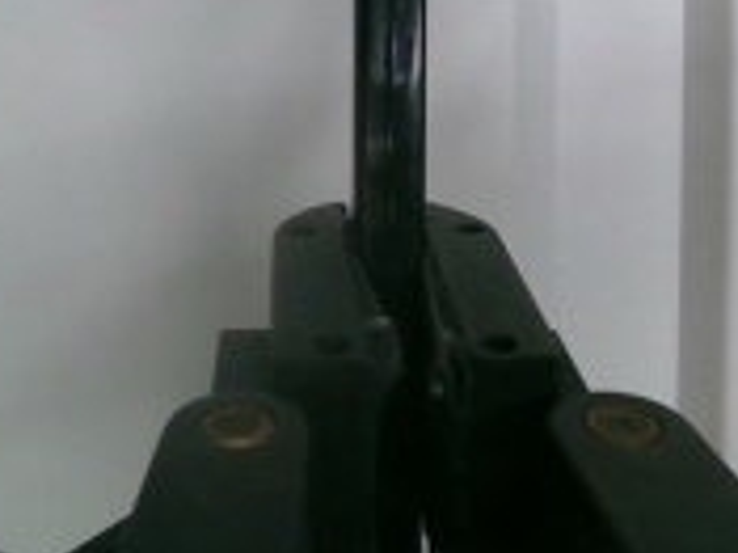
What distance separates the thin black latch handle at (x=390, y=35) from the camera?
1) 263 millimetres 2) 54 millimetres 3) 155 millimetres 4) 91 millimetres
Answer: 4)
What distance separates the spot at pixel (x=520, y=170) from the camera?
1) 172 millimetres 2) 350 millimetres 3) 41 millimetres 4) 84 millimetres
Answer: 1)
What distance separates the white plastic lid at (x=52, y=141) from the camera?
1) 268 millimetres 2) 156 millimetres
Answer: 2)
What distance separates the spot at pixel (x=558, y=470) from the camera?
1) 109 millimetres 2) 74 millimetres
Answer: 2)
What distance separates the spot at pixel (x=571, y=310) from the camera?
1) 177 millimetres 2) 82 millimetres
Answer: 1)
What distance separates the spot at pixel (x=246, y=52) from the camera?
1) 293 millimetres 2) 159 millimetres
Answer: 2)
